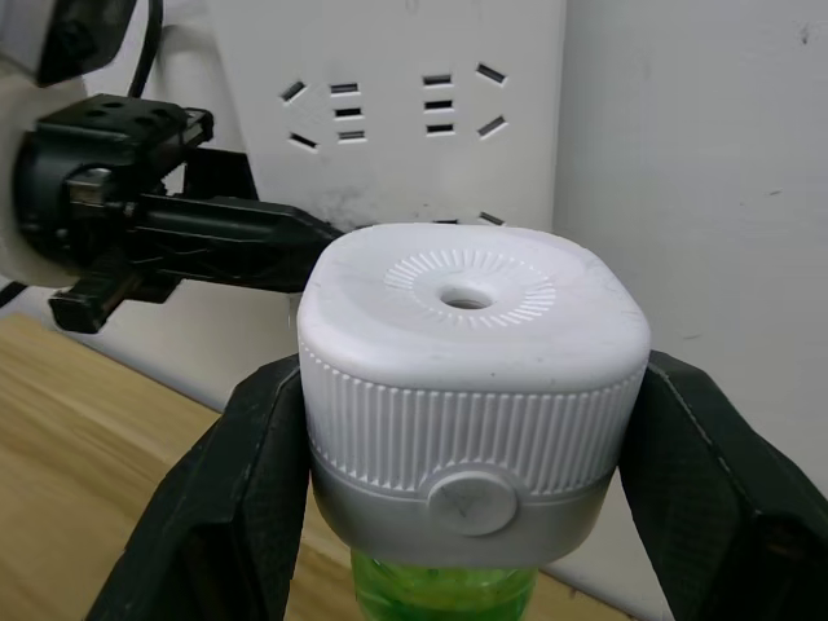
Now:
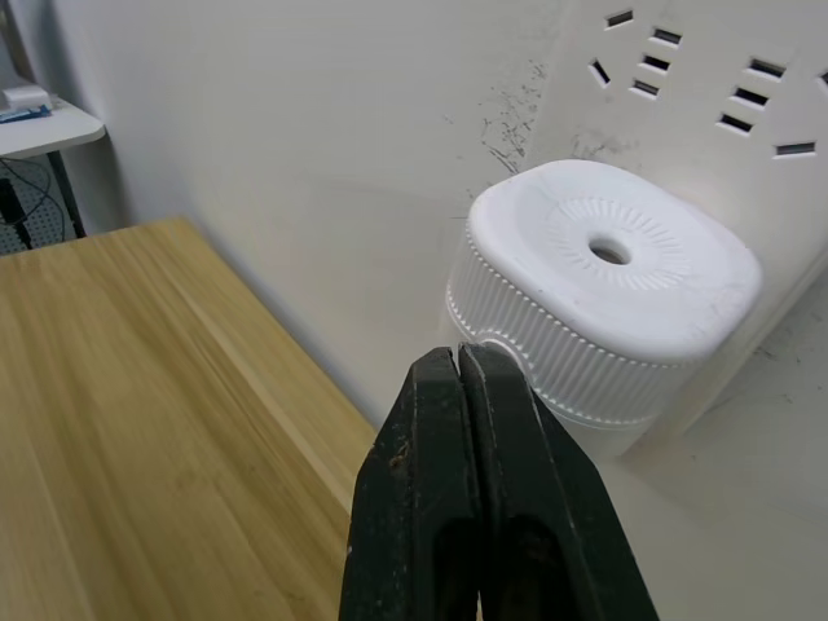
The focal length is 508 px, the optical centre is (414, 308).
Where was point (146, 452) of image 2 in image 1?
[65, 552]
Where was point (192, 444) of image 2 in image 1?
[110, 526]
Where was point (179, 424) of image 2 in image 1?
[90, 513]
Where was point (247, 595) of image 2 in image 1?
out of view
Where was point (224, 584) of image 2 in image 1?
out of view
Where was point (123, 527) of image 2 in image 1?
out of view
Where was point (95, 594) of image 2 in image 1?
out of view
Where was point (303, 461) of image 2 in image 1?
hidden
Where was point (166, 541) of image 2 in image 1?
out of view
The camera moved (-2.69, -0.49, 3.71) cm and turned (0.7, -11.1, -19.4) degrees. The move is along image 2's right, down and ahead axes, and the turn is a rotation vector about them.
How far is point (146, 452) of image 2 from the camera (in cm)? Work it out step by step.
Match in image 1: (65, 552)
Lens distortion: small
With the camera's turn undone = (65, 552) rotated by (-0.7, 11.1, 19.4) degrees = (139, 431)
Parallax in y = 431 - 452 = -21 px
Pixels from centre = 431 - 308 = 123 px
Depth = (focal length · move down - pixels from centre · move ahead) / parallax = (508 · (-0.49) - 123 · 3.71) / (-21) = (-248.92 - 456.33) / (-21) = -705.25 / (-21) = 33.6 cm
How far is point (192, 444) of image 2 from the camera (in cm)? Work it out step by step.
Match in image 1: (110, 526)
Lens distortion: small
With the camera's turn undone = (110, 526) rotated by (-0.7, 11.1, 19.4) degrees = (180, 424)
Parallax in y = 424 - 444 = -20 px
Pixels from centre = 424 - 308 = 116 px
Depth = (focal length · move down - pixels from centre · move ahead) / parallax = (508 · (-0.49) - 116 · 3.71) / (-20) = (-248.92 - 430.36) / (-20) = -679.28 / (-20) = 34.0 cm
